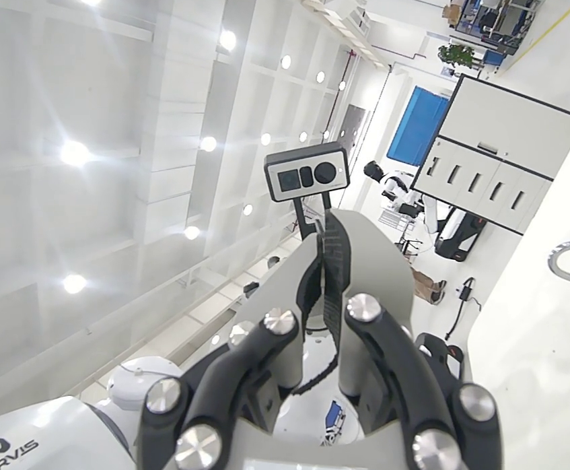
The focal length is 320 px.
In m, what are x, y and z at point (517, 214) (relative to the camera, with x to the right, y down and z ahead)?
(1.363, -0.124, 1.772)

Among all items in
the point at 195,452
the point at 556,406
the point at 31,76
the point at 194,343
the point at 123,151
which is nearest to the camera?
the point at 195,452

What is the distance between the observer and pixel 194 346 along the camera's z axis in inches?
228.60

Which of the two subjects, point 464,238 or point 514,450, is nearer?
point 514,450

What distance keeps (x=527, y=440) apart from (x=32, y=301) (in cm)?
460.9

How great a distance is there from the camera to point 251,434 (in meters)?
0.070

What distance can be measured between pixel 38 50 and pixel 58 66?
223mm

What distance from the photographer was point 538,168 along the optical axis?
165.6cm

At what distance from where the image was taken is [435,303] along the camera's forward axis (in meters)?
3.815

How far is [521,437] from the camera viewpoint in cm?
30.7

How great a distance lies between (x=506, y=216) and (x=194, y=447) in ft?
7.196

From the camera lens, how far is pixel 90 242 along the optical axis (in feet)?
13.417

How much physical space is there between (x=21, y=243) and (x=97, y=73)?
1.917 meters

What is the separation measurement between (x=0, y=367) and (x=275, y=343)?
5.007 metres

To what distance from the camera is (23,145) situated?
2976mm

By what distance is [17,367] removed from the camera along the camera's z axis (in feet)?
12.375

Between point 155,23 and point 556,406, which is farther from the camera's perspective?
point 155,23

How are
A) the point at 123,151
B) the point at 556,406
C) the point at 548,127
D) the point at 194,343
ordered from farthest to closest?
the point at 194,343 > the point at 123,151 > the point at 548,127 > the point at 556,406

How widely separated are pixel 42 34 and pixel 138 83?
1.102 meters

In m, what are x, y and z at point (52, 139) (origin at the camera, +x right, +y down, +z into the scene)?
(-2.221, -0.917, 3.106)

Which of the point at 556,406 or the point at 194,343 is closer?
the point at 556,406

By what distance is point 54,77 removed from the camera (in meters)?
2.926

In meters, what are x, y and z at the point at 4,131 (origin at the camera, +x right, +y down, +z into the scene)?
(-2.477, -0.914, 2.832)
